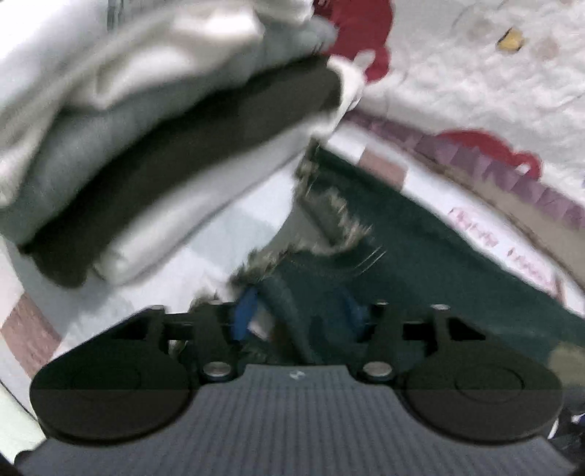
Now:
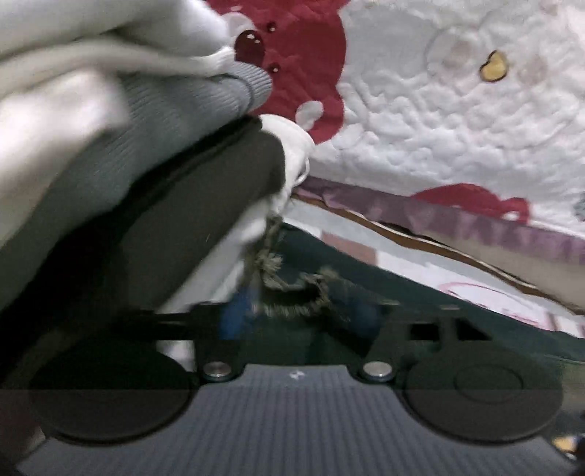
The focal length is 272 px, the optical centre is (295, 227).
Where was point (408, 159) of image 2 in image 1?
[437, 103]
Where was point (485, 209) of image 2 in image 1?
[501, 157]
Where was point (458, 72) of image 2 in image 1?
[479, 42]
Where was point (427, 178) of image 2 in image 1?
[451, 120]
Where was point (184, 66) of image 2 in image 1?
[286, 17]
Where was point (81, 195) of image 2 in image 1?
[231, 69]
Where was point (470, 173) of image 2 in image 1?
[487, 122]
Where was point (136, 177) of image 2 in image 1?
[253, 71]
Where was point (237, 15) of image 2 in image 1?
out of view
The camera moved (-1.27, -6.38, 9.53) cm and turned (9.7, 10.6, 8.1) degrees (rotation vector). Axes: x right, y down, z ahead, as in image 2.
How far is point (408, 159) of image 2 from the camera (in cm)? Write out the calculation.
In image 1: (437, 103)
Lens distortion: too large to triangulate
Depth by eye ≈ 28.0 cm
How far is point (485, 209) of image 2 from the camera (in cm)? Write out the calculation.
In image 1: (501, 157)
Lens distortion: too large to triangulate
Depth by eye ≈ 29.0 cm
